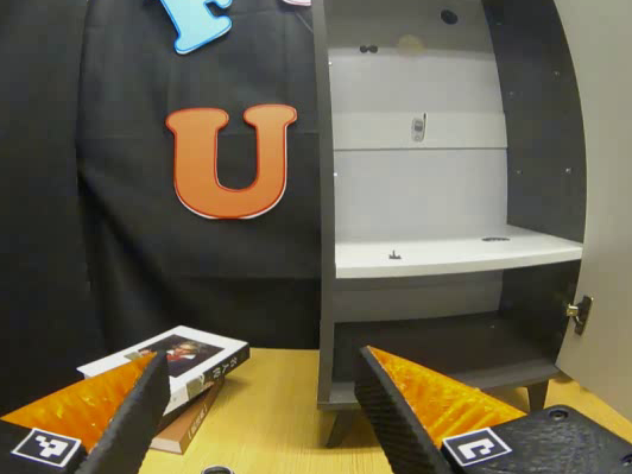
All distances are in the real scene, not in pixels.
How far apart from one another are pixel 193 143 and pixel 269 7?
0.449m

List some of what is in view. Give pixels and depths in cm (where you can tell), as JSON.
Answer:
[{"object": "cabinet", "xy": [430, 151], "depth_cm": 64.6}, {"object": "wooden table", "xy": [299, 460], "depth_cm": 46.1}, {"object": "pale shelf", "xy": [454, 252]}]

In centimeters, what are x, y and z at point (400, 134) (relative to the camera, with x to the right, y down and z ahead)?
(15.5, -20.2, 64.3)

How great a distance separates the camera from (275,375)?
0.714 metres

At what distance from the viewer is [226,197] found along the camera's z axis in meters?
0.818

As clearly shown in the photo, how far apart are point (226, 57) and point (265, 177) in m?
0.355

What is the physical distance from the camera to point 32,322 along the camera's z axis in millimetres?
691

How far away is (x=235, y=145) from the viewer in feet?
2.652

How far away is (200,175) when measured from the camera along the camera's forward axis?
2.663 ft

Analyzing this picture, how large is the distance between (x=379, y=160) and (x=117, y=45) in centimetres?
73.5

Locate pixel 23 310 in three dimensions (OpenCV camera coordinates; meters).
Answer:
(-0.658, 0.222, 0.672)

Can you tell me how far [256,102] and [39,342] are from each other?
84.2 centimetres

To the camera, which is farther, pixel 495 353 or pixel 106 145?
pixel 106 145

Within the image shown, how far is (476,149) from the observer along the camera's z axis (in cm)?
64.4

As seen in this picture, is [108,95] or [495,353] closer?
[495,353]

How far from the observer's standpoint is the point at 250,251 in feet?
2.730

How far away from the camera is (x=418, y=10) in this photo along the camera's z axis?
60.6 cm

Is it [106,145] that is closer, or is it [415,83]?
[415,83]
